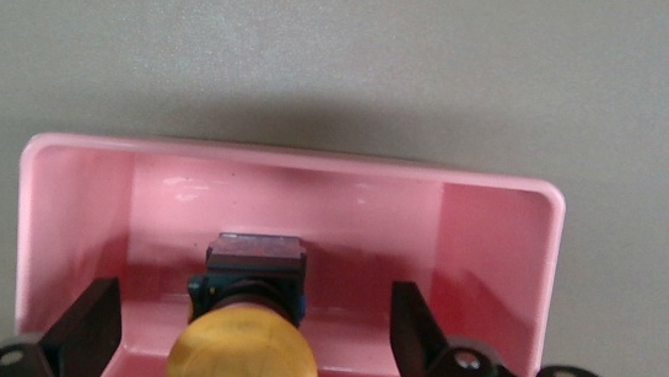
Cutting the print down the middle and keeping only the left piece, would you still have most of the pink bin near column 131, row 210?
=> yes
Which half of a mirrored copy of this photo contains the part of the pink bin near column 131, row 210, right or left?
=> right
